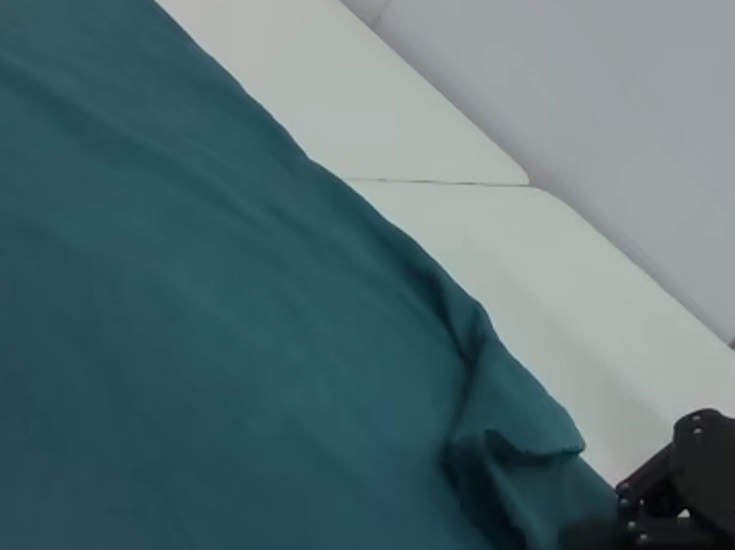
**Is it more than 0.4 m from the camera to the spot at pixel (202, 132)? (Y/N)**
Y

